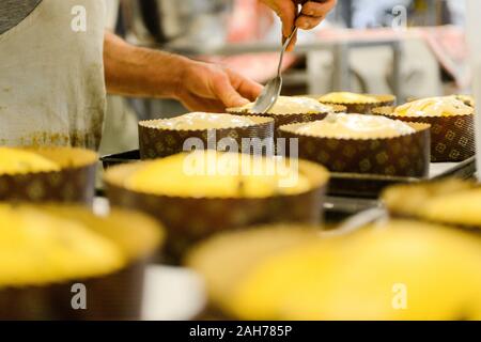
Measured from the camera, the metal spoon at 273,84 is 1.80 m away.
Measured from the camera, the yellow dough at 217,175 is 1.04 m away.
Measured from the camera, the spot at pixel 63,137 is 1.78 m away.
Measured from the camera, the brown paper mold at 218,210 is 0.97 m away.
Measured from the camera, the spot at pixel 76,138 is 1.82 m away.
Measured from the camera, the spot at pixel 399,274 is 0.85 m away.
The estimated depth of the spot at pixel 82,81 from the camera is 1.81 m.
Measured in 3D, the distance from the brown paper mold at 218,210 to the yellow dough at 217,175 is 0.07 m.
